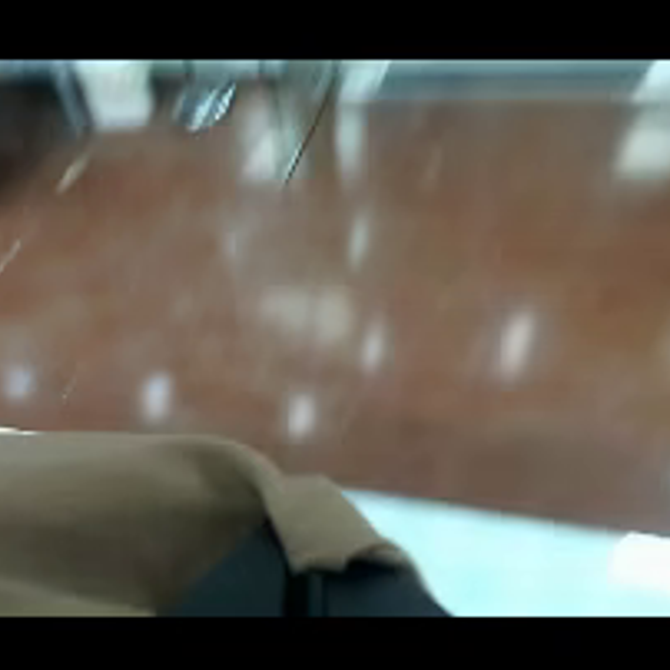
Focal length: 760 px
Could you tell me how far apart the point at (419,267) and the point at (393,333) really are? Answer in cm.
13.6
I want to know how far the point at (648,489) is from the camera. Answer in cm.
74.5
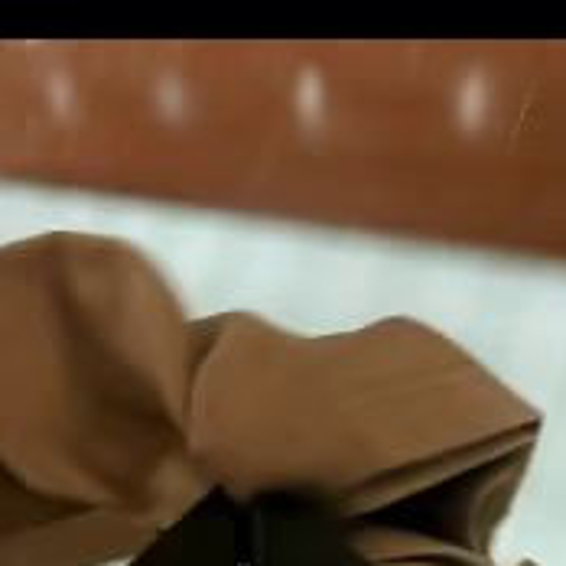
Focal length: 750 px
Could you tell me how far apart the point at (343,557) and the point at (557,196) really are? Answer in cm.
45.6
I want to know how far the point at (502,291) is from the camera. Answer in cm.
53.8
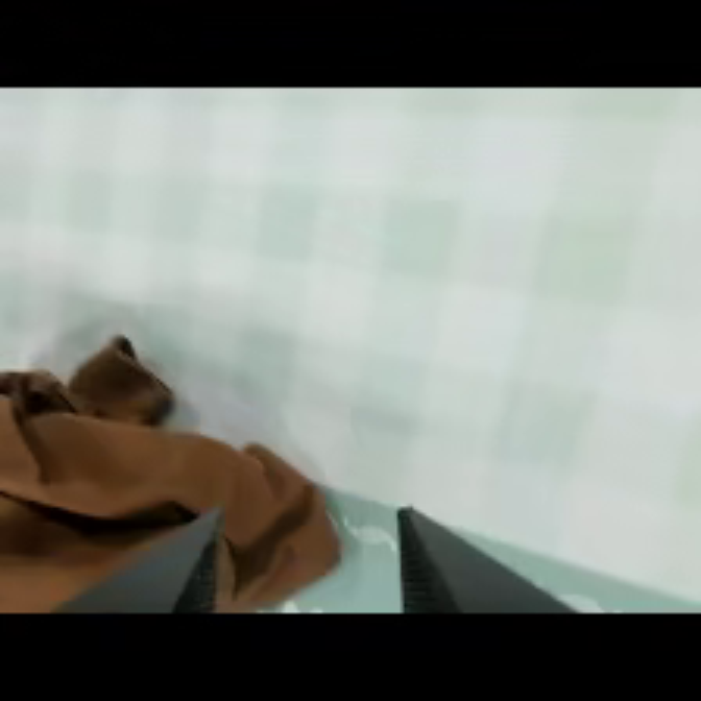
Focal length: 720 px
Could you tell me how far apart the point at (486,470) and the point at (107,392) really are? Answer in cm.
23.5
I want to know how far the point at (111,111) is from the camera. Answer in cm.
46.0
